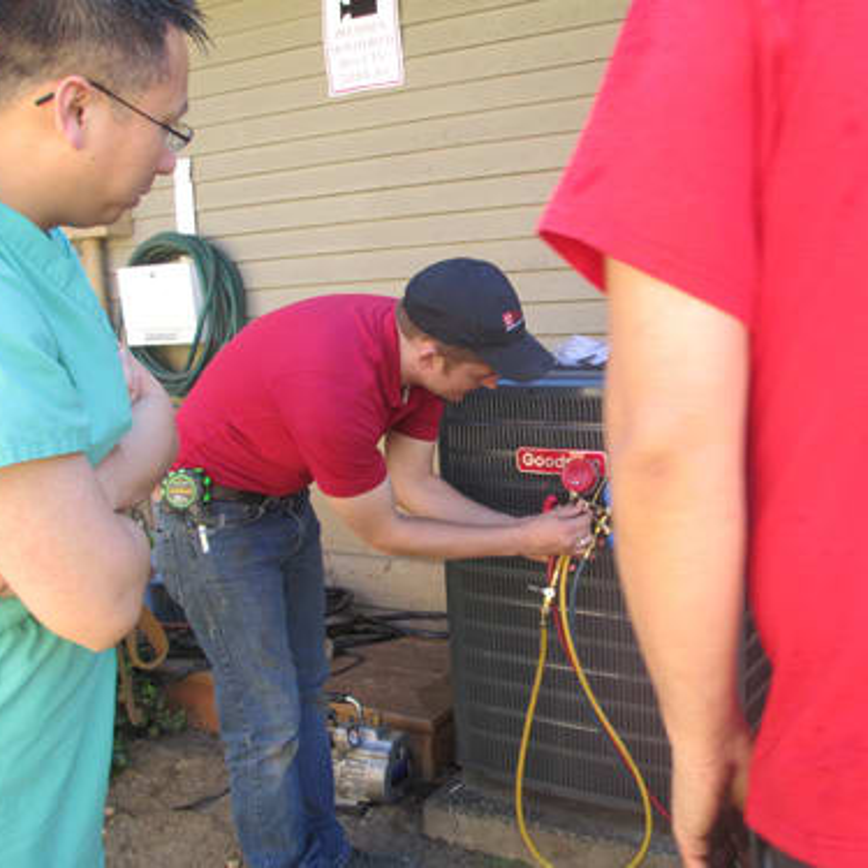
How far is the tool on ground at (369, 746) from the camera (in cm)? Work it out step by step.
Edge pixels: (351, 695), (351, 811)
True span ≈ 39.4 cm
Span in pixels = 811 - 695 = 116 px
Focal length ≈ 890 px
Depth = focal length · true span / span in pixels = 890 · 39.4 / 116 = 302.3 cm
